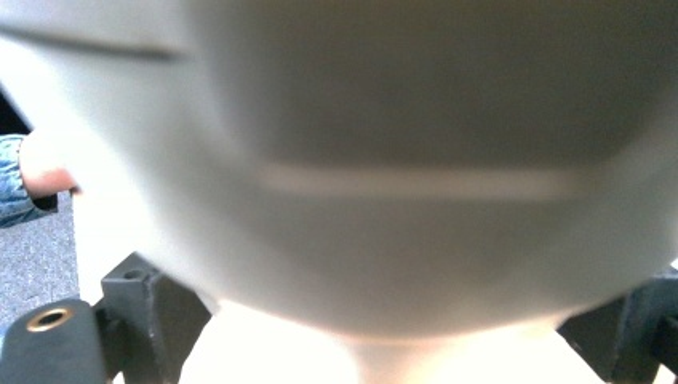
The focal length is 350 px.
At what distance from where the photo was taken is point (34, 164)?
0.950 ft

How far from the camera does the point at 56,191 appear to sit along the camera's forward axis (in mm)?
310

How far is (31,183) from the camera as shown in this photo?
29.1 centimetres

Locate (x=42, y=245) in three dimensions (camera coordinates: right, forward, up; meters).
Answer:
(-0.959, 1.118, -0.175)

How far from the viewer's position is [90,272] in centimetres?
25.5

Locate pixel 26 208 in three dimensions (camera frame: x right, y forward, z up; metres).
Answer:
(-0.266, 0.294, -0.015)

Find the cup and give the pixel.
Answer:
(416, 160)

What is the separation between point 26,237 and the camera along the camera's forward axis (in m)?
1.134

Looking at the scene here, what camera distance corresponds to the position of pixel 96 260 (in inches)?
10.35

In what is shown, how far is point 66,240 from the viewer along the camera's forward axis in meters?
1.135

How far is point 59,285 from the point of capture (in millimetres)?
1024
